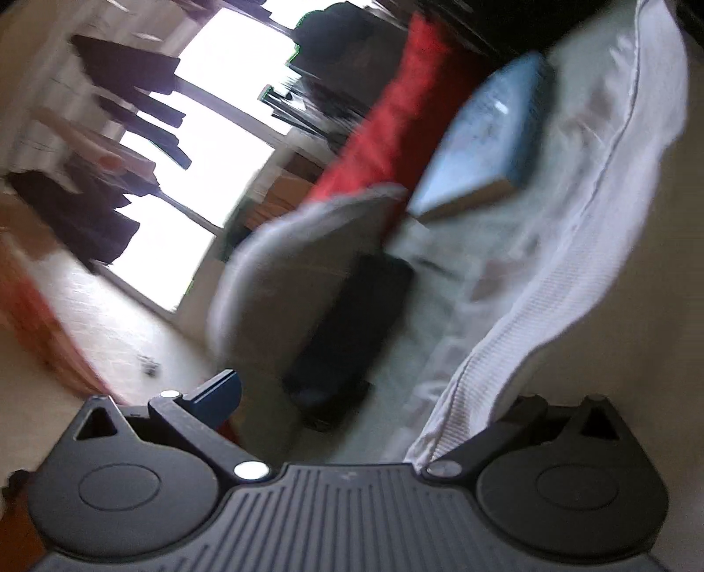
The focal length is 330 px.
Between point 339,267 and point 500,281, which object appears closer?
point 500,281

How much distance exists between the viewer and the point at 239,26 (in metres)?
1.796

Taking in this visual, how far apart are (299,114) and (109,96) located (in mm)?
1312

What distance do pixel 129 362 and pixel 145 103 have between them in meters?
1.439

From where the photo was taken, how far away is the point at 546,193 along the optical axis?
21.7 cm

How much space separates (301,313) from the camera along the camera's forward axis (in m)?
0.435

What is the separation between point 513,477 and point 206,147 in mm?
2540

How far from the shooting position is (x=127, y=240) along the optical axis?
1678 mm

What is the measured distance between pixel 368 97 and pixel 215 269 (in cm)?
154.2

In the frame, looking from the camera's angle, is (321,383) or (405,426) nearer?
(405,426)

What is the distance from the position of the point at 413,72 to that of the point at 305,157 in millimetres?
1099

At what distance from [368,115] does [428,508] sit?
1.755 metres

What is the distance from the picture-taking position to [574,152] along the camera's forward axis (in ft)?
0.641

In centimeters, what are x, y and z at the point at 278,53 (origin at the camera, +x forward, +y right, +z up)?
(191.9, -53.1, 183.3)

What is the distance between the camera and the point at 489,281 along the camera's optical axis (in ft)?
0.720

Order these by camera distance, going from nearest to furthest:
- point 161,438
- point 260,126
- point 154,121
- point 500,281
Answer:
point 161,438, point 500,281, point 154,121, point 260,126

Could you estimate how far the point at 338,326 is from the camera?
388 mm

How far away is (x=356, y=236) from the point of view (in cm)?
43.3

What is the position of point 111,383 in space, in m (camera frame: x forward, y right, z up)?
(1.346, -1.247, -0.450)

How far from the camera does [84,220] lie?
1349 mm

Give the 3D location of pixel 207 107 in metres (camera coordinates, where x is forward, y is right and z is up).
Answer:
(1.978, -1.056, 1.411)

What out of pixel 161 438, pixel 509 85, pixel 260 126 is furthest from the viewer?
pixel 260 126
